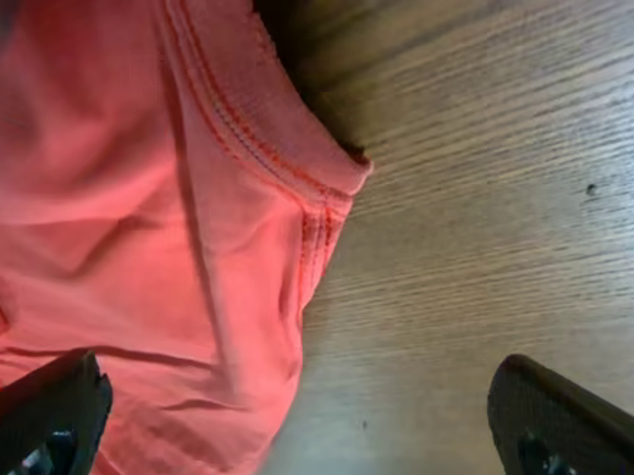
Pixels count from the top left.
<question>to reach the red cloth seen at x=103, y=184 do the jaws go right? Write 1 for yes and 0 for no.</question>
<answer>0</answer>
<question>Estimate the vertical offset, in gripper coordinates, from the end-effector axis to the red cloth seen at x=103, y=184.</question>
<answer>34 millimeters up</answer>
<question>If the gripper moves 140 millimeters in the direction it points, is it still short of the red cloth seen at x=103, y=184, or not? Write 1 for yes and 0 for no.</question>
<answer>0</answer>
